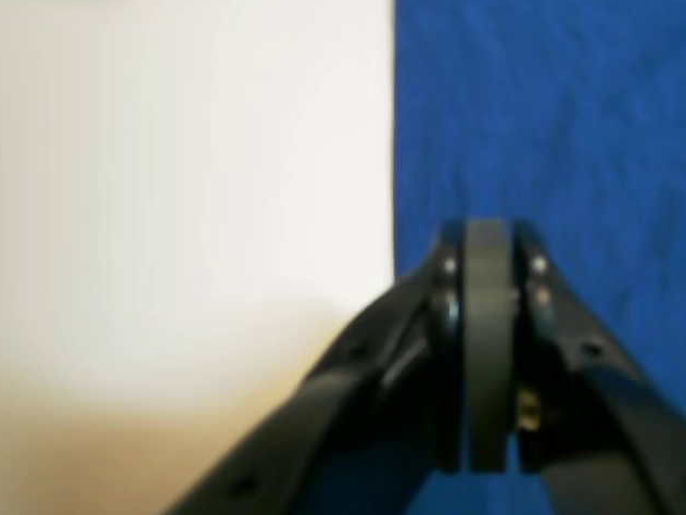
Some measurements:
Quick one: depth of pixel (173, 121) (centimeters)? 22.0 cm
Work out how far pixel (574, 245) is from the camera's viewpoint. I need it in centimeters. 17.5 cm
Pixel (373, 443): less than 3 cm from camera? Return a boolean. False
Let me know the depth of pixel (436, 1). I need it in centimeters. 21.0 cm
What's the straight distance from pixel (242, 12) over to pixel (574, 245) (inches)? 5.6 in
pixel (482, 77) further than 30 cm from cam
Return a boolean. False
